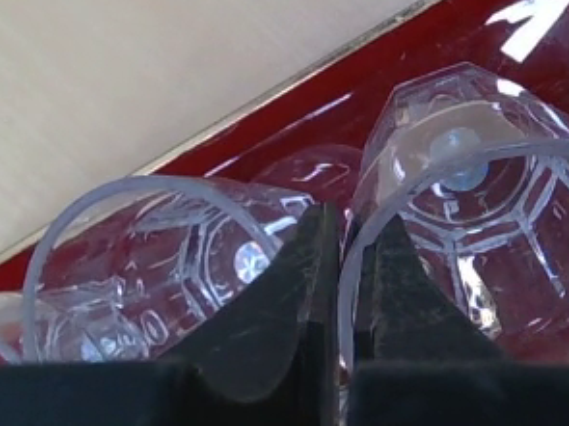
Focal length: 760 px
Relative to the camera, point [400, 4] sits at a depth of 21.2 cm.
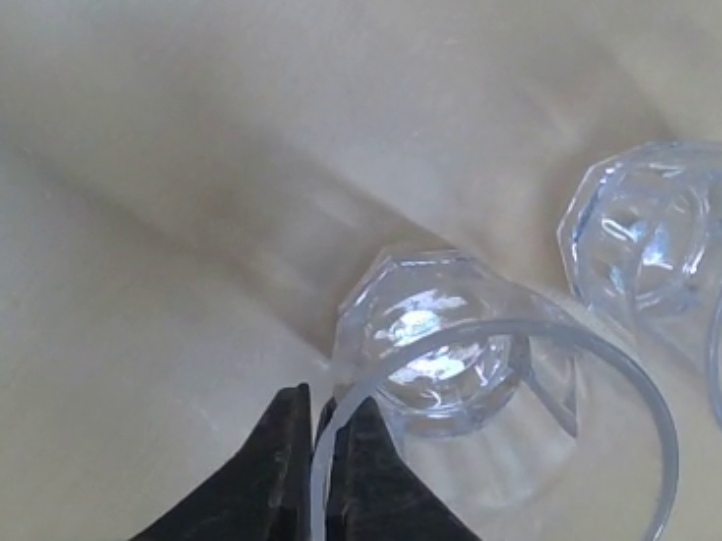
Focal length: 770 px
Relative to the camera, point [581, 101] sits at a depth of 19.1 cm.
